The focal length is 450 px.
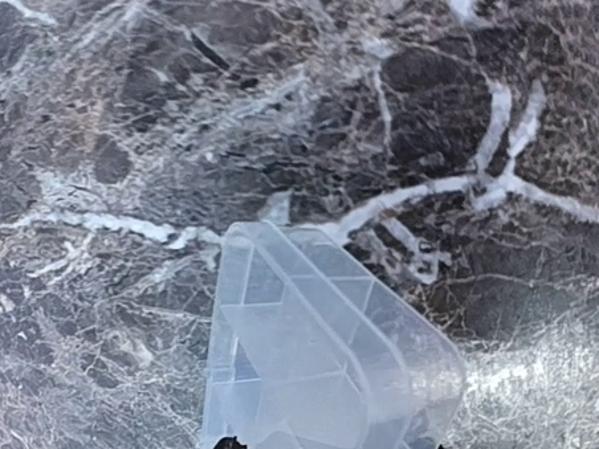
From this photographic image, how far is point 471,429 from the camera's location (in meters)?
0.120

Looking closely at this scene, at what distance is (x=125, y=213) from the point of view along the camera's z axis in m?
0.140

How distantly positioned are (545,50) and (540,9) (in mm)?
10

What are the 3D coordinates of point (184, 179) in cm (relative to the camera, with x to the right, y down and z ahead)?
(-3.4, -1.3, 13.1)

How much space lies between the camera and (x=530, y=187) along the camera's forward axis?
0.101 meters

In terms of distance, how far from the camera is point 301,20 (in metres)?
0.110

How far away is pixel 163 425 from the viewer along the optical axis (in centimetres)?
15.8

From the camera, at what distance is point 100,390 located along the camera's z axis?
0.543 ft

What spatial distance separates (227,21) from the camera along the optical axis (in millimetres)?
116

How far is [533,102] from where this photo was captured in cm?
9.7

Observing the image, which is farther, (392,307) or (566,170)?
(392,307)

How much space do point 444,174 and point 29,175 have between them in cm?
14.6

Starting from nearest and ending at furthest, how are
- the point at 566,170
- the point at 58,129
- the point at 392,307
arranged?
the point at 566,170, the point at 392,307, the point at 58,129

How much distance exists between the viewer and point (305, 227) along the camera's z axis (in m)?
0.122

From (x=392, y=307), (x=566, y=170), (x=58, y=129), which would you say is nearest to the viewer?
(x=566, y=170)

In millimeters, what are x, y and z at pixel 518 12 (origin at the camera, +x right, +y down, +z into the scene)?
(52, -52, 93)

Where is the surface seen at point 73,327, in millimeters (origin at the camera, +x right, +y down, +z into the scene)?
(-90, 40, 162)

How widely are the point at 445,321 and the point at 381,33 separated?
77 millimetres

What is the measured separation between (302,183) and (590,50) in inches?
3.23

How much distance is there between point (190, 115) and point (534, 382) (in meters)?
0.124

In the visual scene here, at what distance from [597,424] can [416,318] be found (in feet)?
0.224

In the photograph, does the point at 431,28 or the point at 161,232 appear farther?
the point at 161,232
